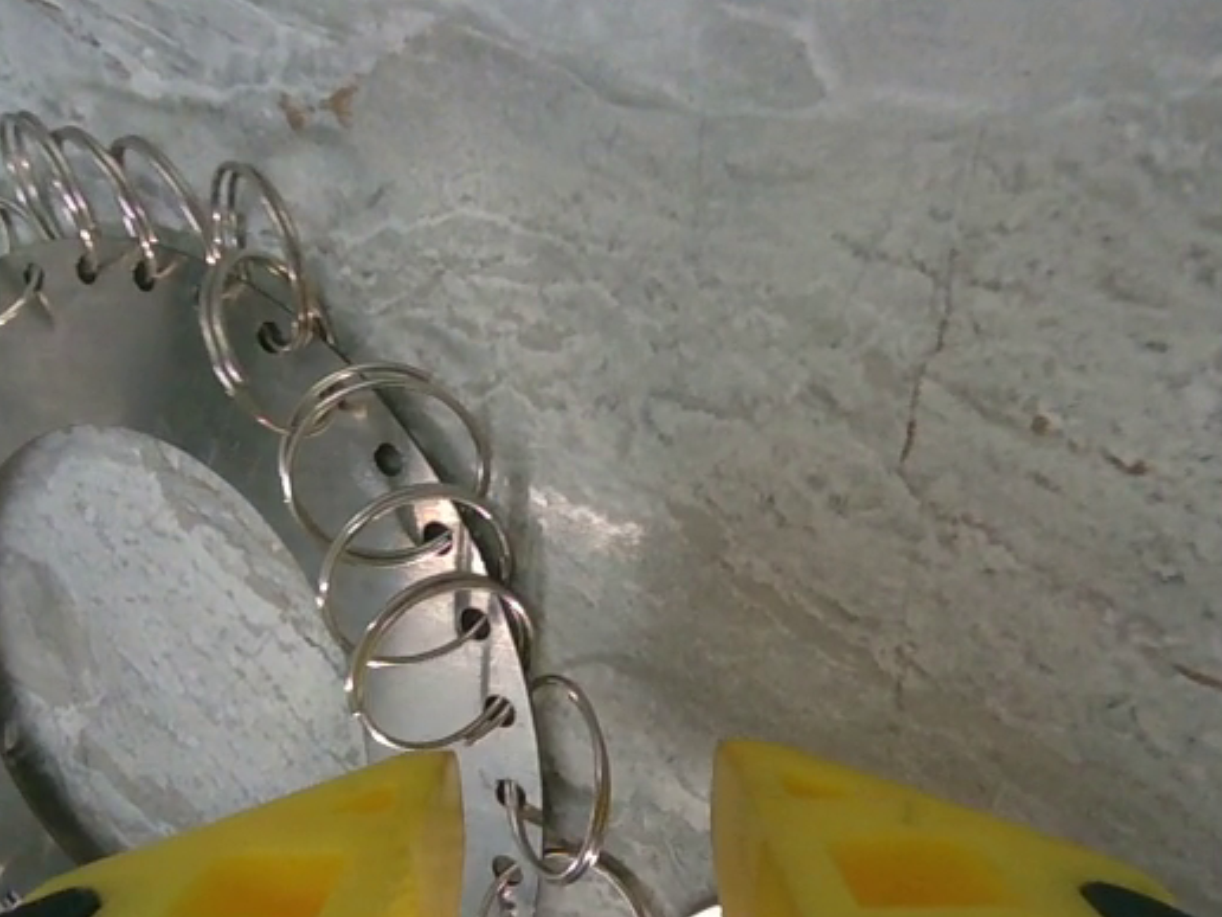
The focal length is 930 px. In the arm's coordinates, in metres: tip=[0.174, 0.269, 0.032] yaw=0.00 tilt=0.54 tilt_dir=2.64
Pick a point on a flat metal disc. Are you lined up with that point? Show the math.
Flat metal disc: pixel (126, 370)
Going straight down, the gripper lands at: (657, 714)
Error right in the image ≈ -0.081 m
Error up in the image ≈ 0.038 m
Image right, in the arm's axes = (cos(yaw), sin(yaw)) = (cos(0.00), sin(0.00)) = (1.000, 0.000)
Image up, in the arm's axes = (-sin(yaw), cos(yaw)) = (0.000, 1.000)
Move = error right × image right + error up × image up = -0.081 × (1.000, 0.000) + 0.038 × (0.000, 1.000) = (-0.081, 0.038) m
Target = tip + move = (0.174, 0.269) + (-0.081, 0.038) = (0.093, 0.307) m
Length of the move = √((-0.081)² + 0.038²) = 0.089 m
Lined up (within 0.02 m)? 0.089 ≥ 0.02, so no
